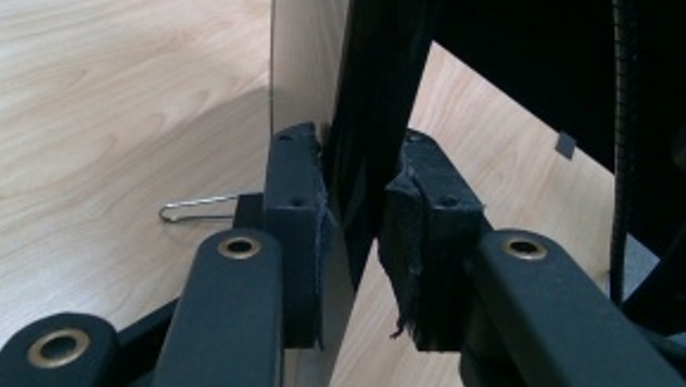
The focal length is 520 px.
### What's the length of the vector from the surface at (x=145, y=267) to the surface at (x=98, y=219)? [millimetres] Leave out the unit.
41

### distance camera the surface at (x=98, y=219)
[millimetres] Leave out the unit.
293

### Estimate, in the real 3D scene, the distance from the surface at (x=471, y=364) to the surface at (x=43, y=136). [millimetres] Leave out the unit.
315

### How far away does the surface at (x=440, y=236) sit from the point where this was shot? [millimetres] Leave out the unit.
79

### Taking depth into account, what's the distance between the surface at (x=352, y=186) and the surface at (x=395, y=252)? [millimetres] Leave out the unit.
13

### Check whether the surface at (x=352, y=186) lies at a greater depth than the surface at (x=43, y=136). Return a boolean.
false

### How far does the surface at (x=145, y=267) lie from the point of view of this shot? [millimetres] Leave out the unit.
289

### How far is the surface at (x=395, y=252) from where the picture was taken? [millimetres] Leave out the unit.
89

